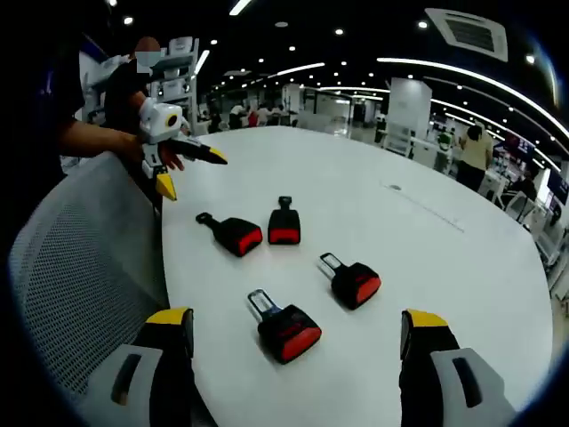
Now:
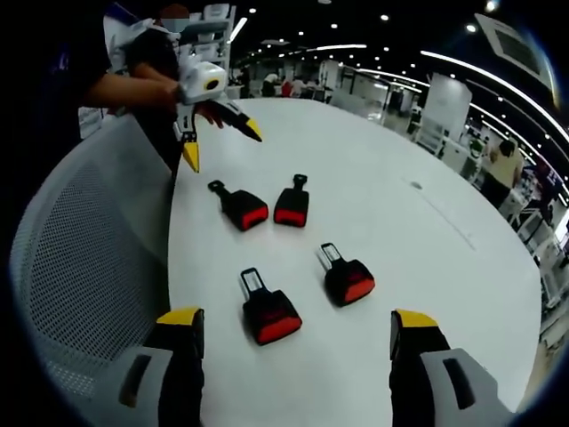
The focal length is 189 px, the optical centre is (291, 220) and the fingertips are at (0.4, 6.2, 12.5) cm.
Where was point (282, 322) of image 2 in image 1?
[301, 335]
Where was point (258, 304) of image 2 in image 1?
[272, 323]
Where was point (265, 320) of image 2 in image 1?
[283, 337]
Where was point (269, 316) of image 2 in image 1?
[287, 333]
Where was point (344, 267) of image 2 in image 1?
[347, 272]
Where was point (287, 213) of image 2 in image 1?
[281, 232]
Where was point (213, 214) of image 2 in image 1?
[207, 246]
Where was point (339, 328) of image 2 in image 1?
[356, 330]
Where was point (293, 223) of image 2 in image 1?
[288, 241]
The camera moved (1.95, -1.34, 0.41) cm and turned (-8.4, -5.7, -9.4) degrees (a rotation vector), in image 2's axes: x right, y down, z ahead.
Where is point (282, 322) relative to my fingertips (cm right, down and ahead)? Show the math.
Match in image 1: (301, 335)
Lens distortion: large, but it has little effect on this depth
Corrected for the turn = (301, 335) rotated by (8.4, 5.7, 9.4) degrees = (303, 302)
Disparity in x = 303 − 282 = 21 px
Pixels from centre = 303 − 291 = 12 px
Depth = (focal length × move right − pixels from centre × move ahead) ÷ disparity = (189 × 1.95 − 12 × 0.41) ÷ 21 = (368.55 − 4.92) ÷ 21 = 363.63 ÷ 21 = 17.3 cm
Right of the camera ≈ -0.9 cm
Down from the camera ≈ 10.4 cm
Offset = (right, down, depth) − fingertips = (-0.9, 10.4, 17.3) − (0.4, 6.2, 12.5) = (-1.3, 4.2, 4.8) cm
Would the fingertips close on that exact spot? no
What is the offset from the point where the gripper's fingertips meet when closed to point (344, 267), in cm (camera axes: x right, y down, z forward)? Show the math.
Match in image 1: (347, 272)
Lens distortion: small
Corrected for the turn = (347, 272) rotated by (8.4, 5.7, 9.4) degrees = (359, 254)
Disparity in x = 359 − 344 = 15 px
Pixels from centre = 359 − 291 = 68 px
Depth = (focal length × move right − pixels from centre × move ahead) ÷ disparity = (189 × 1.95 − 68 × 0.41) ÷ 15 = (368.55 − 27.88) ÷ 15 = 340.67 ÷ 15 = 22.7 cm
Right of the camera ≈ 6.7 cm
Down from the camera ≈ 5.9 cm
Offset = (right, down, depth) − fingertips = (6.7, 5.9, 22.7) − (0.4, 6.2, 12.5) = (6.3, -0.3, 10.2) cm
Would the fingertips close on that exact spot? no
